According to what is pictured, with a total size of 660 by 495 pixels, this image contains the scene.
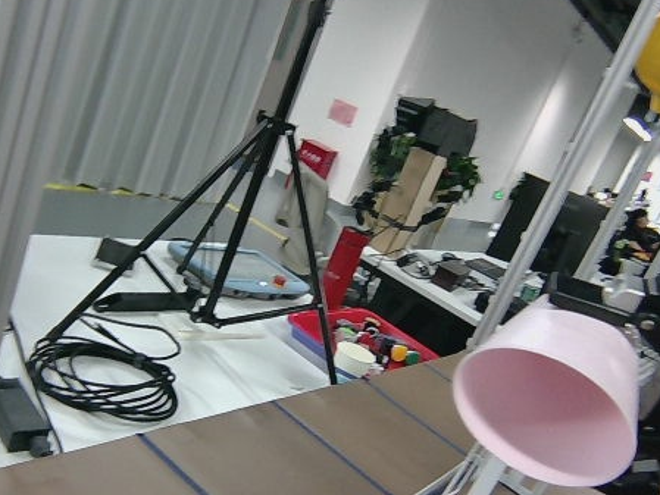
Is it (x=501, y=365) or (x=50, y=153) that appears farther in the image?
(x=50, y=153)

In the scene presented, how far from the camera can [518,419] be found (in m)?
0.397

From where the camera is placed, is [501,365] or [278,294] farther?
[278,294]

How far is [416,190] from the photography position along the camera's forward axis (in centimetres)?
234.5

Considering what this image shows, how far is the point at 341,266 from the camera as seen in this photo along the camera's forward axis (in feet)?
4.959

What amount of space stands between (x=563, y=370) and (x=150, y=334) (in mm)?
878

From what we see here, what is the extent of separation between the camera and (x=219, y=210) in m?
1.309

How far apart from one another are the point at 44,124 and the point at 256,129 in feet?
2.136

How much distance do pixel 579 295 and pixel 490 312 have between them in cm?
112.4

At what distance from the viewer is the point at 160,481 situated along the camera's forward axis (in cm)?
68.8

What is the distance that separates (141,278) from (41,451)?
632 mm

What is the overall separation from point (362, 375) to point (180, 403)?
363 millimetres

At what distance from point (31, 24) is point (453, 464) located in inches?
32.02

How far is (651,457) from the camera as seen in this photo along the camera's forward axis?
0.383 m

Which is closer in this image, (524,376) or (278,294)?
(524,376)

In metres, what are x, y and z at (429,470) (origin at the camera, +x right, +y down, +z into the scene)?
(0.140, 0.313, 0.944)

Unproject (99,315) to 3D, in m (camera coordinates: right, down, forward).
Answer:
(-0.392, 0.115, 1.140)

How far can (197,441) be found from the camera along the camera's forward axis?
77.8 centimetres

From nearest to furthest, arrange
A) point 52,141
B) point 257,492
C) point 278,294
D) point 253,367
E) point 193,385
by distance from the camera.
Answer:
point 52,141
point 257,492
point 193,385
point 253,367
point 278,294

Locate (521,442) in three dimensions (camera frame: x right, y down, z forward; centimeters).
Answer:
(11.0, 11.3, 39.2)

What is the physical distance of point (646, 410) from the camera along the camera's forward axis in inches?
14.88

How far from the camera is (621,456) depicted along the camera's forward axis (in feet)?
1.155

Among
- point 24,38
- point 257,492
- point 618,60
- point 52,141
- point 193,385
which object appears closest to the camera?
point 24,38
